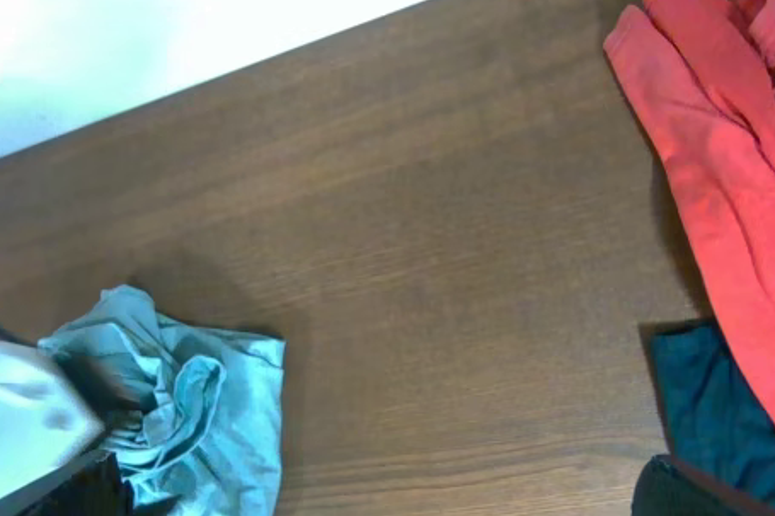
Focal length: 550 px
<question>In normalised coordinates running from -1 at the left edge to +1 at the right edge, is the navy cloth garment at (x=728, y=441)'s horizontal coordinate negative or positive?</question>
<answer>positive</answer>
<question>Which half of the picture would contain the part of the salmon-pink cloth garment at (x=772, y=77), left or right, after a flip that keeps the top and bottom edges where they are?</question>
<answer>left</answer>
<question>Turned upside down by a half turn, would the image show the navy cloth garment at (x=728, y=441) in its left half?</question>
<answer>yes</answer>
